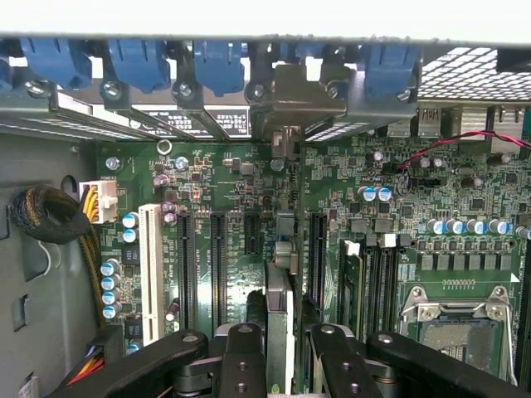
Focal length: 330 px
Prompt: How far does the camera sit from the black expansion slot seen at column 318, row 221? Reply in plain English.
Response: About 20.4 centimetres from the camera.

